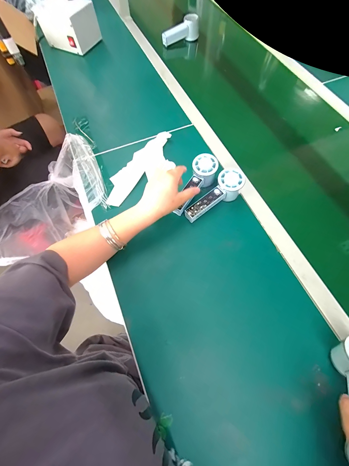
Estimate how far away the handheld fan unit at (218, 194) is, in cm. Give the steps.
Opposite edges: (239, 170), (191, 223)
Actual size: about 16.4 cm
Size in pixels = sqrt((239 - 191)^2 + (223 - 170)^2) = 72 px
Focal length: about 200 px
Distance = focal length * actual size / size in pixels = 200 * 16.4 / 72 = 45.6 cm
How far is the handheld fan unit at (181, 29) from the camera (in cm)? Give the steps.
Opposite edges: (162, 33), (198, 33)
Actual size: about 13.8 cm
Size in pixels = 198 - 162 = 36 px
Distance = focal length * actual size / size in pixels = 200 * 13.8 / 36 = 76.7 cm
